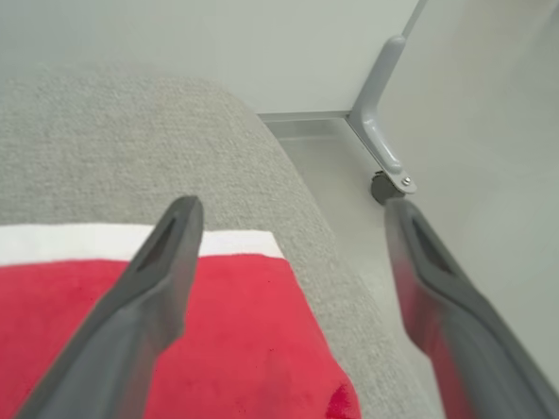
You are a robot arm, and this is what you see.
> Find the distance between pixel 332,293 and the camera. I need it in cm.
Estimated at 22.9 cm.
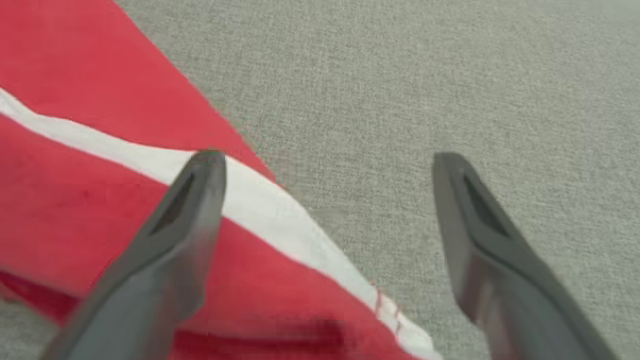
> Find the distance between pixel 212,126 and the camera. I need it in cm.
Estimated at 17.6 cm.
